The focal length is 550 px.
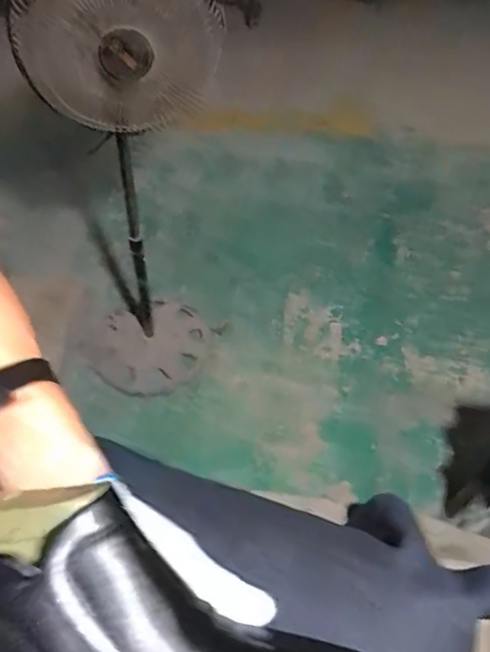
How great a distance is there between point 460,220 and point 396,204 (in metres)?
0.221

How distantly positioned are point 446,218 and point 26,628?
175.8 cm

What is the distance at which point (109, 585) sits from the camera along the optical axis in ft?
0.932

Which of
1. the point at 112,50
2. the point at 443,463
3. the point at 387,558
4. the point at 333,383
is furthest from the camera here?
the point at 333,383

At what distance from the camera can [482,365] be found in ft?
4.639

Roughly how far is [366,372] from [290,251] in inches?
21.55

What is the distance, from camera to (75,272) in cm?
152.1

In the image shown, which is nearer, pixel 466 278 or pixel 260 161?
pixel 466 278

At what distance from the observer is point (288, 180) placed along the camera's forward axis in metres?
1.854

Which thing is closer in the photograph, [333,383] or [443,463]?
[443,463]

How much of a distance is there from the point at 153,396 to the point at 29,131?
101.8cm

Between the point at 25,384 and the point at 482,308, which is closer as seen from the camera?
the point at 25,384

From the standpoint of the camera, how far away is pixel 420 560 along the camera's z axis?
0.382 meters

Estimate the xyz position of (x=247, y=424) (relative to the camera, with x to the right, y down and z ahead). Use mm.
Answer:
(7, 237, 1345)

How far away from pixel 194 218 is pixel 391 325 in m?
0.753

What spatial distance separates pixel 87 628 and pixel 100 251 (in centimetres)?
142.3

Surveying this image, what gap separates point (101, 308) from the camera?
147.4 centimetres

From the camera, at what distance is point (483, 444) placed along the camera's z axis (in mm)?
1230

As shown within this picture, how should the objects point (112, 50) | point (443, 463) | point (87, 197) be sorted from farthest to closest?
point (87, 197)
point (443, 463)
point (112, 50)

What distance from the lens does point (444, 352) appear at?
1453 millimetres

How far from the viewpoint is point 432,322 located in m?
1.521

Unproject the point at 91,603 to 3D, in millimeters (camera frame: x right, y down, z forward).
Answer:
(-74, 134, 278)

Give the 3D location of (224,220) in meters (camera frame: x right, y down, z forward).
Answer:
(-0.068, -0.356, 1.838)
